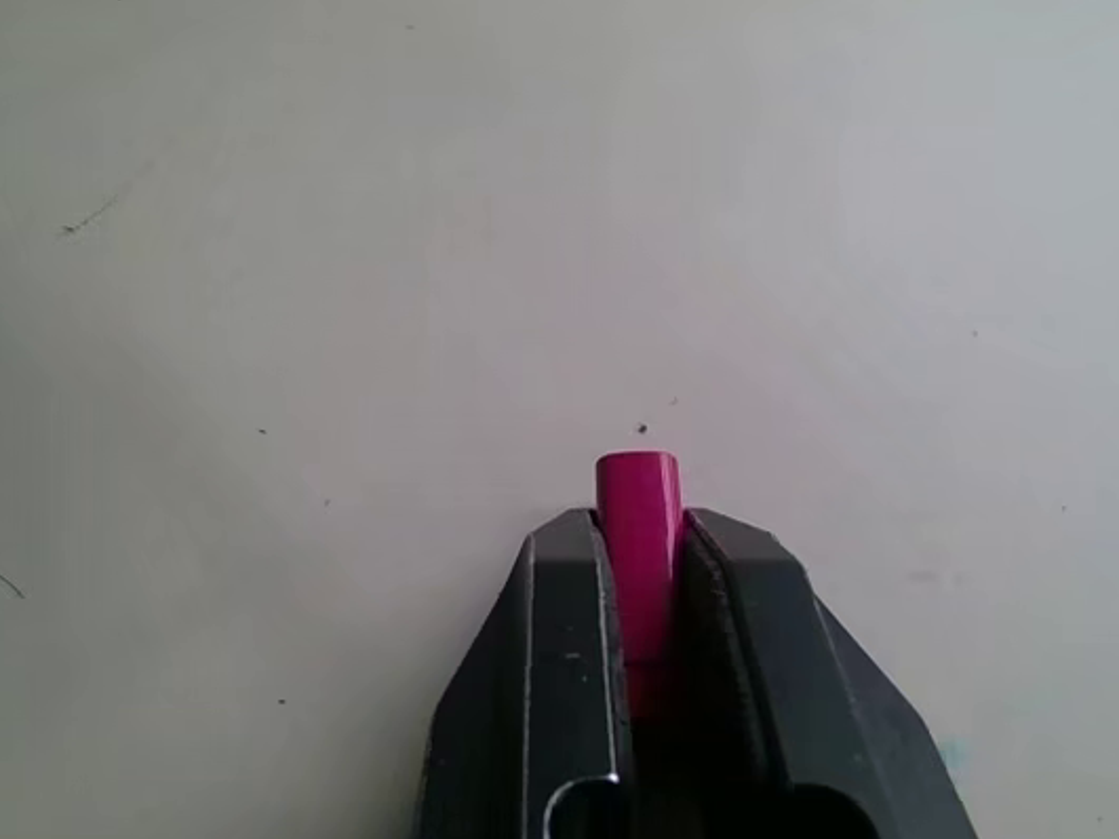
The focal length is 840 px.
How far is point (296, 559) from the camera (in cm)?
11.2
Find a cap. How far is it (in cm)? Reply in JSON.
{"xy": [643, 509], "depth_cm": 9.1}
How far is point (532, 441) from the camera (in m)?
0.119
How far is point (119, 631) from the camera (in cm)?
11.0
